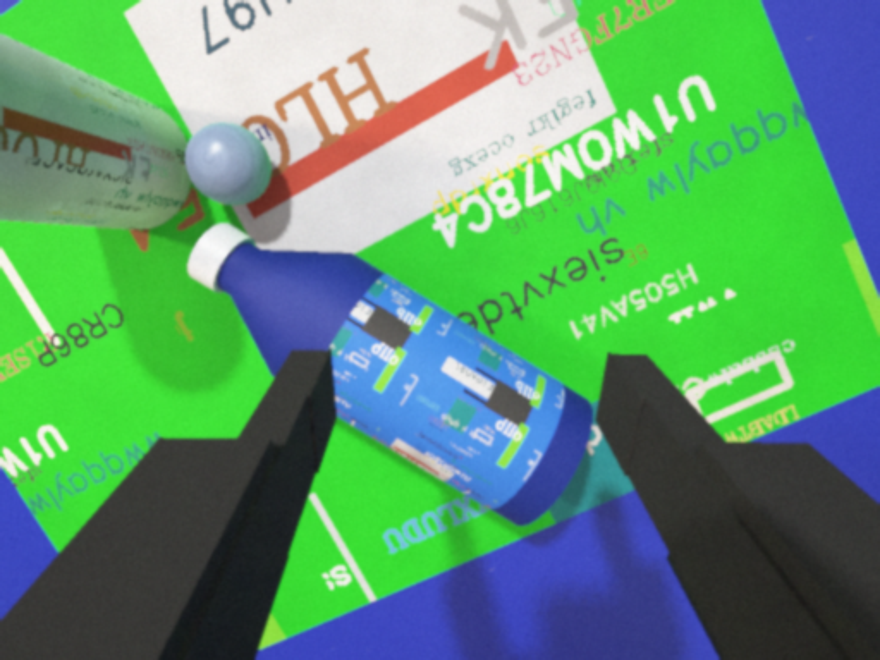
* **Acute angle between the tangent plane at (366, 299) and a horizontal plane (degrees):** 46
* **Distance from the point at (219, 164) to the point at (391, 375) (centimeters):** 12.4
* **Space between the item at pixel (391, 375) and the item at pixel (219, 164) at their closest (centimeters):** 1.2
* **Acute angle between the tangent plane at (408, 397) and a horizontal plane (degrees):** 1
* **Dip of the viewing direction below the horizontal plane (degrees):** 80
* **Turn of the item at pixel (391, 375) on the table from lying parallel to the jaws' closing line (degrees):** 31
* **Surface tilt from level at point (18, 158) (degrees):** 90
